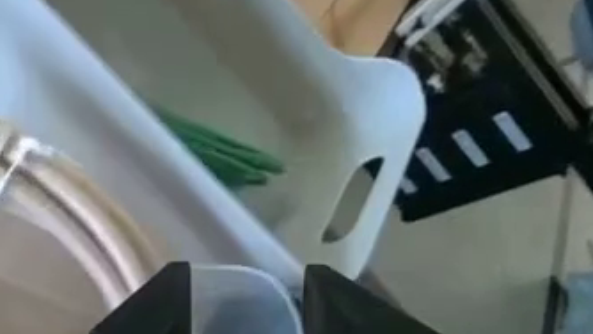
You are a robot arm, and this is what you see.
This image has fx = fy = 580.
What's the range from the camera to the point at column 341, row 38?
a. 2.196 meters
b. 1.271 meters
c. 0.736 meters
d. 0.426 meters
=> d
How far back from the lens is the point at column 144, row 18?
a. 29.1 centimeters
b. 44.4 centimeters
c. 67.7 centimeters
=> a
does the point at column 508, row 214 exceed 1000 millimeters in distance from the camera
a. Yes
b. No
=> a
